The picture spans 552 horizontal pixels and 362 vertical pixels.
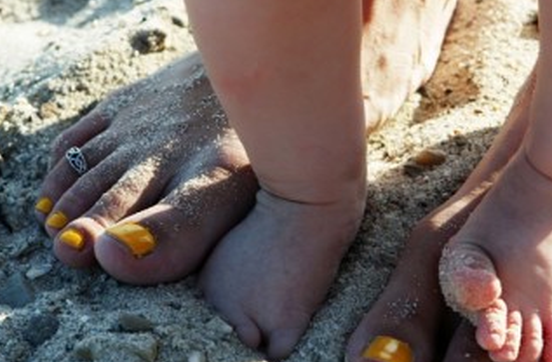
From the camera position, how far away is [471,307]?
69.5 inches

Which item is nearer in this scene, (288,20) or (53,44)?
(288,20)

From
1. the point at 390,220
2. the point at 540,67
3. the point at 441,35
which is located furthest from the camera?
the point at 441,35

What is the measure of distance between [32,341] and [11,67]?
850mm

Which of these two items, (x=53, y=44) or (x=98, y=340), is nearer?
(x=98, y=340)

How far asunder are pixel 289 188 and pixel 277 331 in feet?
0.67

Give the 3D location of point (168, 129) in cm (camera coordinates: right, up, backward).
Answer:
(-17, 8, -222)

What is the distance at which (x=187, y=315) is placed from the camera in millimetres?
1886

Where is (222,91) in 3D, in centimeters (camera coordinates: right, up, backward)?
(-7, 12, -186)

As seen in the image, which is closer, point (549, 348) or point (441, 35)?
point (549, 348)

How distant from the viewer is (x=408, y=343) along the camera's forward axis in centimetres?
182

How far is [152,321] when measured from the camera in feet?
6.04

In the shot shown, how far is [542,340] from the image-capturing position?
5.86ft

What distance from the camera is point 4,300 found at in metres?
1.96

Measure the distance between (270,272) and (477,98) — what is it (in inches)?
25.7

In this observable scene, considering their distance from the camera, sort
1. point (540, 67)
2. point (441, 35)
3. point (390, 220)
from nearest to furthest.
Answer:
point (540, 67) < point (390, 220) < point (441, 35)

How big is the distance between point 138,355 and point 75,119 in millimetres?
737

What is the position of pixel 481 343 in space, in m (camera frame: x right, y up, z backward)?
(0.25, -0.20, -1.75)

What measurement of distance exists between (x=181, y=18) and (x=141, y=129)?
0.39 m

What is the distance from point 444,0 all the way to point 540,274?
2.93ft

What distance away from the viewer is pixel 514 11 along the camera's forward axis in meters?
2.61

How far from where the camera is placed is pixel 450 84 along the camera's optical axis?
2.48 m

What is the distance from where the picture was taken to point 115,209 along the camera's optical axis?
2.07 m
